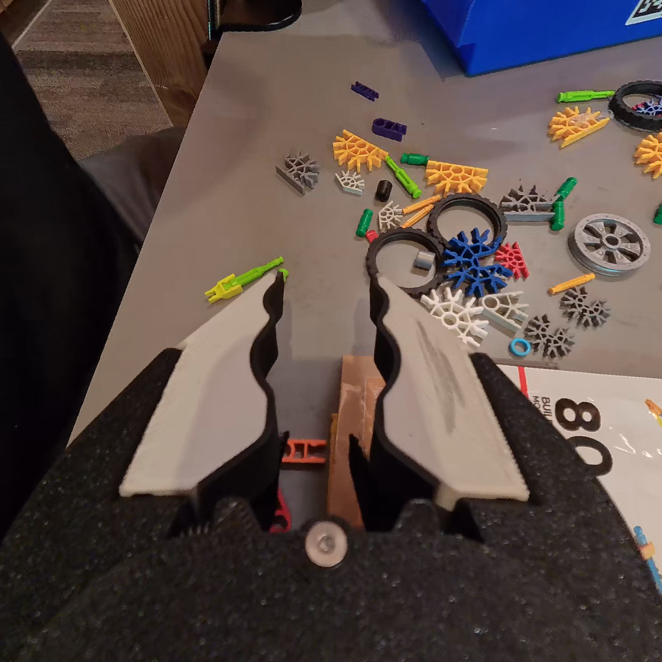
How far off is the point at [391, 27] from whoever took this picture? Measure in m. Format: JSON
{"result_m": 0.291}
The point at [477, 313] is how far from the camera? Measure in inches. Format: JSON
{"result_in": 7.3}
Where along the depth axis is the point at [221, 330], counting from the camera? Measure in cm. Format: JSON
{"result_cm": 10.1}
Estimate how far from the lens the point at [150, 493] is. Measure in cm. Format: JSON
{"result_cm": 6.3}
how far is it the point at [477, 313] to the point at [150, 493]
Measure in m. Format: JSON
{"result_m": 0.167}
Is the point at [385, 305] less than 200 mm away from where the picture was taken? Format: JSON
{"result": true}
